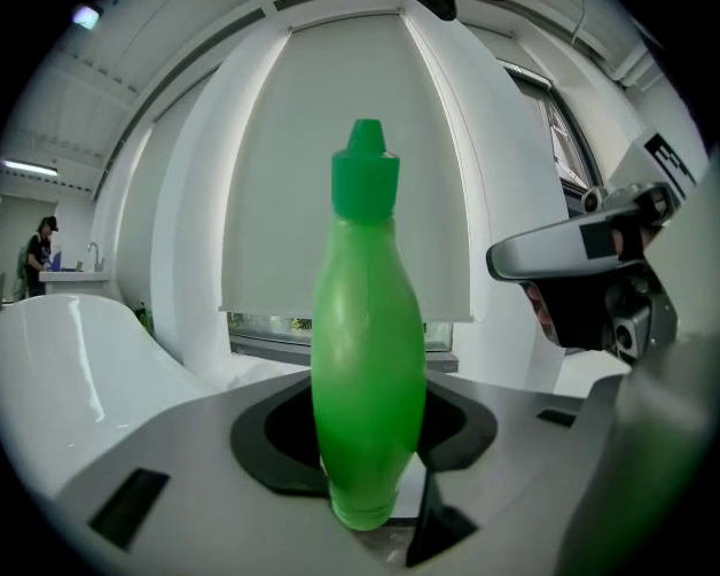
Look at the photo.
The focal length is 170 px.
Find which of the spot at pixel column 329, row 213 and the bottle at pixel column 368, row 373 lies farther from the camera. The spot at pixel column 329, row 213.
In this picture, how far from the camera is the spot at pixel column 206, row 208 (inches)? About 16.7 inches.
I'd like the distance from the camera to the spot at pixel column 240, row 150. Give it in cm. About 47.8 centimeters.
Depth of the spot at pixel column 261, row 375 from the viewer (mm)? About 363 millimeters.
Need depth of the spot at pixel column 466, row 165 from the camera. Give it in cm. About 34.9 centimeters.
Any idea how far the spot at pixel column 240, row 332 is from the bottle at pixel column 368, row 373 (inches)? About 34.3 inches.
